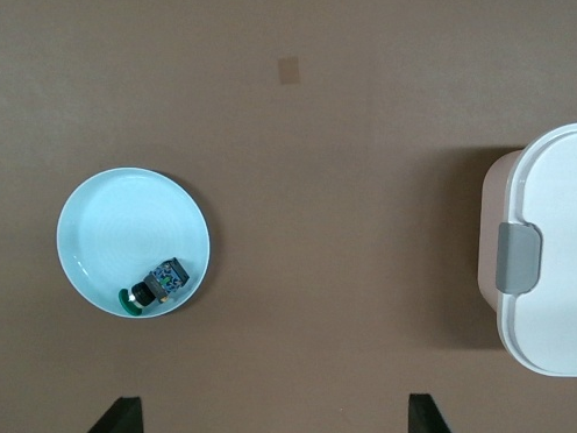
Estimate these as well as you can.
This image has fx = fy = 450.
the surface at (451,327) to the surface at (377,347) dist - 9.8 cm.
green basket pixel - Not in the image.
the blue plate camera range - 56.7 cm.
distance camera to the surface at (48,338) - 59.4 cm.
